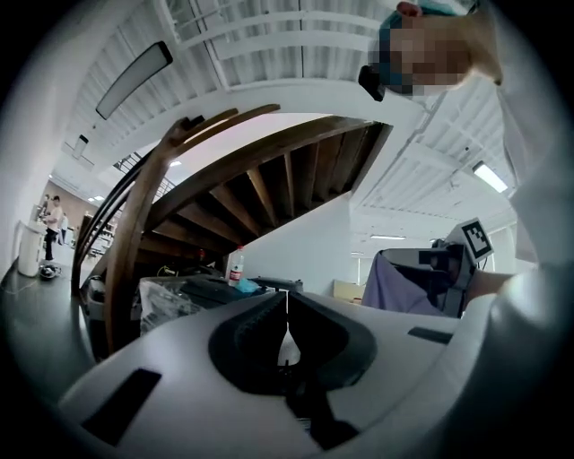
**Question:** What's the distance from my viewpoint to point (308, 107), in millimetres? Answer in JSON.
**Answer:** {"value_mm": 835}

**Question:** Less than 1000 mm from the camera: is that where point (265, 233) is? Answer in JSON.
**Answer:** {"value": false}

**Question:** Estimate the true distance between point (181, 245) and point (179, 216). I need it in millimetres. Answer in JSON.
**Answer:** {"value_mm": 657}

